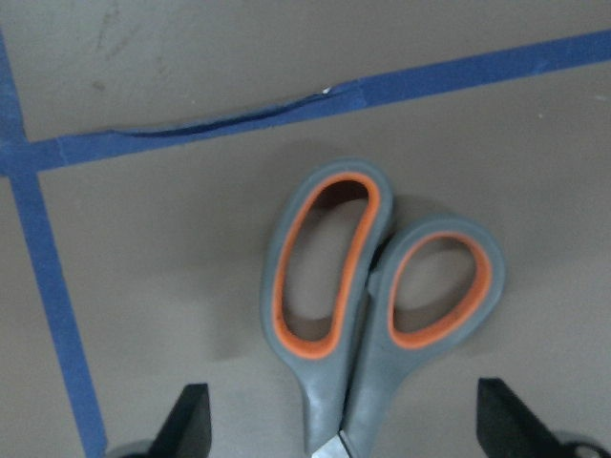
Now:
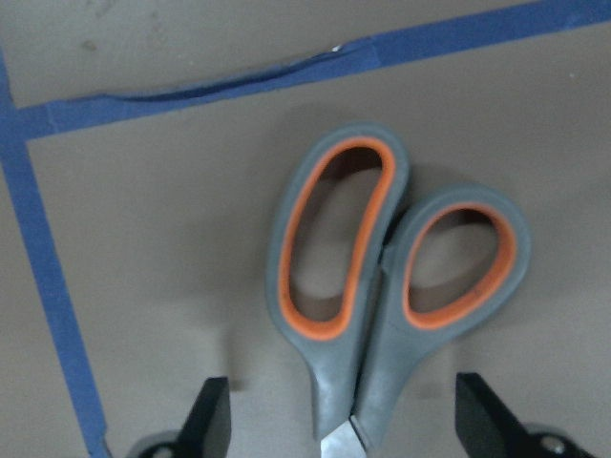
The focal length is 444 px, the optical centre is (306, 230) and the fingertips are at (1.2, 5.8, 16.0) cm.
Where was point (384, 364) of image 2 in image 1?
[371, 382]
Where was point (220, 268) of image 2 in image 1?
[217, 291]
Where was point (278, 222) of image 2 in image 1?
[272, 249]
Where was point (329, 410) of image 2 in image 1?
[320, 425]
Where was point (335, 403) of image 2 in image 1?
[325, 419]
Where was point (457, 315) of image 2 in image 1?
[439, 335]
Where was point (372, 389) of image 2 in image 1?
[360, 406]
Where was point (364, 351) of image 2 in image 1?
[352, 369]
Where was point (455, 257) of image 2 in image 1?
[436, 280]
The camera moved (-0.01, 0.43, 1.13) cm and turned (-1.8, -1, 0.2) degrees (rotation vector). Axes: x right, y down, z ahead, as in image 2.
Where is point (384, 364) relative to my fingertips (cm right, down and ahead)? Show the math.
In image 1: (371, 382)
Lens distortion: small
With the camera's turn undone = (371, 382) rotated by (1.8, 1, -0.2) degrees = (379, 367)
Disparity in x = 379 - 384 = -5 px, too small to triangulate
Depth by eye: about 14.3 cm
Right of the camera = (x - centre x) * depth / focal length = (384 - 306) * 14.3 / 444 = 2.5 cm
Down from the camera = (y - centre y) * depth / focal length = (364 - 230) * 14.3 / 444 = 4.3 cm
Offset = (right, down, depth) - fingertips = (2.5, 4.3, 14.3) - (1.2, 5.8, 16.0) = (1.3, -1.5, -1.7) cm
Between the fingers? maybe
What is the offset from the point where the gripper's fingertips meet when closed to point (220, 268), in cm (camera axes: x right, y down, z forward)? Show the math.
In image 1: (217, 291)
Lens distortion: small
With the camera's turn undone = (217, 291) rotated by (1.8, 1, -0.2) degrees = (226, 277)
Disparity in y = 277 - 268 = 9 px, too small to triangulate
Depth by eye: about 14.9 cm
Right of the camera = (x - centre x) * depth / focal length = (220 - 306) * 14.9 / 444 = -2.9 cm
Down from the camera = (y - centre y) * depth / focal length = (268 - 230) * 14.9 / 444 = 1.3 cm
Offset = (right, down, depth) - fingertips = (-2.9, 1.3, 14.9) - (1.2, 5.8, 16.0) = (-4.1, -4.5, -1.1) cm
Between the fingers? no
